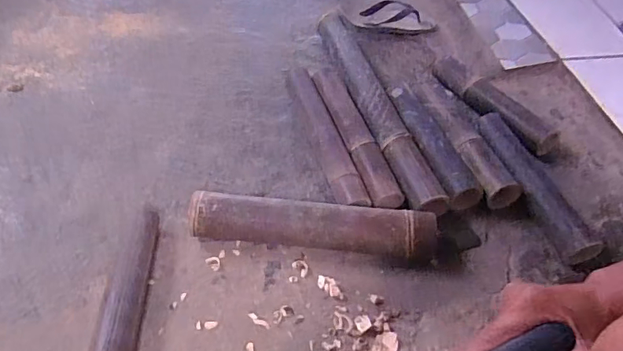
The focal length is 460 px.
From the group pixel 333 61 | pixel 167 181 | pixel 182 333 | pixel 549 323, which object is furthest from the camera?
pixel 333 61

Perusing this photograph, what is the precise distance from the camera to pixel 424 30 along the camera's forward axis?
3.774ft

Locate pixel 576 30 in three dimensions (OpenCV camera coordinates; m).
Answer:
(0.612, -0.335, 1.062)

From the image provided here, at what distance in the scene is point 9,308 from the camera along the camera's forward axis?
667 mm

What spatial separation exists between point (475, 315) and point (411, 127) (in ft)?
1.161

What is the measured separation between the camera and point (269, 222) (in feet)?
2.302

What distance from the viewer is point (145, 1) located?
1.280 metres

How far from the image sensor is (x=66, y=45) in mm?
1116

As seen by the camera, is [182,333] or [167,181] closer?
[182,333]

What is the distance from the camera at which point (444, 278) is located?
2.308ft

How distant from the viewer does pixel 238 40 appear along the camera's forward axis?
1138 mm

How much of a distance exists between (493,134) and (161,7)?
3.077 ft

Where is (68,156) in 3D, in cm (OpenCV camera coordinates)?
(-45.6, -3.6, 86.5)

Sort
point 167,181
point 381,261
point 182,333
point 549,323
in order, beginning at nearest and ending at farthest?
1. point 549,323
2. point 182,333
3. point 381,261
4. point 167,181

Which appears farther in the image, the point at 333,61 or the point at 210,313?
the point at 333,61

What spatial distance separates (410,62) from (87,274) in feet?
2.647

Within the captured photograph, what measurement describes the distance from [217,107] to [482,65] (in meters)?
0.588

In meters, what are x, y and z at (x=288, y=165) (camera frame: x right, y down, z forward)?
(-0.044, -0.019, 0.867)

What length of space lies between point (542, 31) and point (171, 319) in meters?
1.008

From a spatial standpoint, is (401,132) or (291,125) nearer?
(401,132)

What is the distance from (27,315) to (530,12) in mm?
1210

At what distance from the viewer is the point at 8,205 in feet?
2.612

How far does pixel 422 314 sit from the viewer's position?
66.3 centimetres
